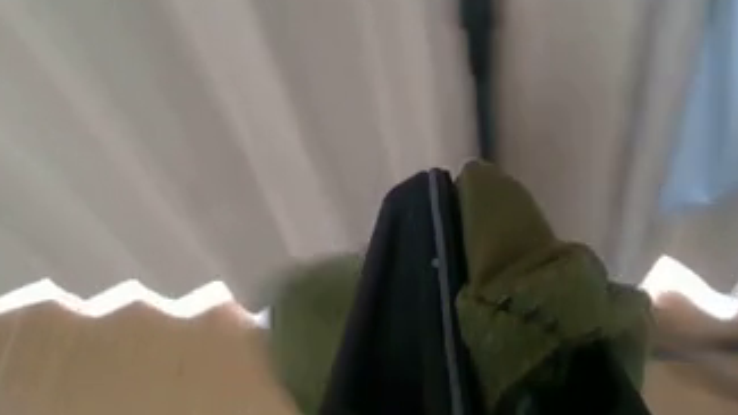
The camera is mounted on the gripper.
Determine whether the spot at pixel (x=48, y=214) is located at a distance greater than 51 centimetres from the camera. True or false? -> true
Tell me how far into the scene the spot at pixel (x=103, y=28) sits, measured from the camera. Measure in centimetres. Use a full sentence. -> The z-distance from the camera to the spot at pixel (x=103, y=28) is 84.4 centimetres.
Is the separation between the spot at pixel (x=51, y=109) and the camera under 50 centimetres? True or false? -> false
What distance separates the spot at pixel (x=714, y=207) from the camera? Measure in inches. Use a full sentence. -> The z-distance from the camera to the spot at pixel (x=714, y=207) is 39.7 inches.
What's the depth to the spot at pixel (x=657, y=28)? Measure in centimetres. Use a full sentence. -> The spot at pixel (x=657, y=28) sits 75.5 centimetres from the camera.
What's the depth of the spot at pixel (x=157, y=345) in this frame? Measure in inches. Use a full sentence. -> From the lens, the spot at pixel (x=157, y=345) is about 56.3 inches away.
